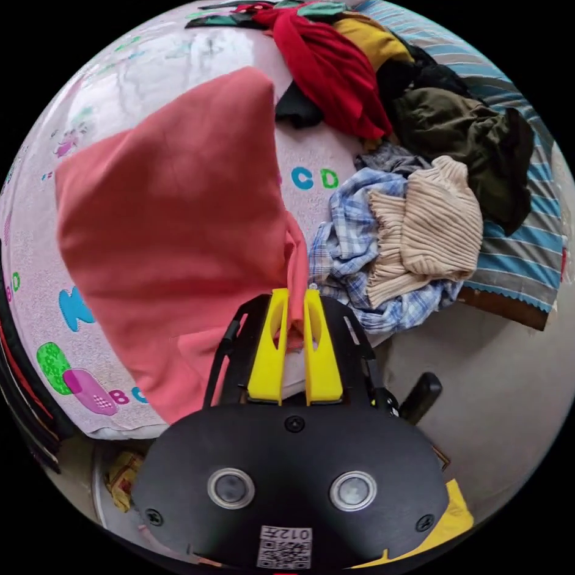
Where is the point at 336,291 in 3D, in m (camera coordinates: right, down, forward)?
(0.099, 0.008, 0.341)

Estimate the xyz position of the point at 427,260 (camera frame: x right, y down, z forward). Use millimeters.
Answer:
(291, -59, 285)

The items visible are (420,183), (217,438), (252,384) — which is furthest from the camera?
(420,183)

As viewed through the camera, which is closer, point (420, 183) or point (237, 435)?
point (237, 435)

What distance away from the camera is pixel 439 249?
0.27 metres

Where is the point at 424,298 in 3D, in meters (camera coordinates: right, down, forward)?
(0.323, 0.023, 0.327)

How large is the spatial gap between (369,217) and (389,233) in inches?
2.04

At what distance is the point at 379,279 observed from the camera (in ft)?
1.04

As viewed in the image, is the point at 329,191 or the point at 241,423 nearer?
the point at 241,423

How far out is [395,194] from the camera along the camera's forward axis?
276mm

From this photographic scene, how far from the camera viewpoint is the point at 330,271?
0.991 ft

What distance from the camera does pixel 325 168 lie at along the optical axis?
0.962 feet

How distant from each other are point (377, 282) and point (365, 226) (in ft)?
0.37

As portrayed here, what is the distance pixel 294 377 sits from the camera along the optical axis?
350mm

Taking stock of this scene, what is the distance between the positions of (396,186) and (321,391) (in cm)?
38.4

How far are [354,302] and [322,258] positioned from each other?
0.413 feet

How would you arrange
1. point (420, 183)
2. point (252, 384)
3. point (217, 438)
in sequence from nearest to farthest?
1. point (217, 438)
2. point (252, 384)
3. point (420, 183)

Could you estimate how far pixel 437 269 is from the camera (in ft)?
0.94

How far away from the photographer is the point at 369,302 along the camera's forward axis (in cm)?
33.1

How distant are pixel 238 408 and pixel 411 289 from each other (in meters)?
0.40

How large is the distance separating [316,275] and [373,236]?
135mm

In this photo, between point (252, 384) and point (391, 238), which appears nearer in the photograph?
point (252, 384)

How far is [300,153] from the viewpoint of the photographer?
0.27 meters
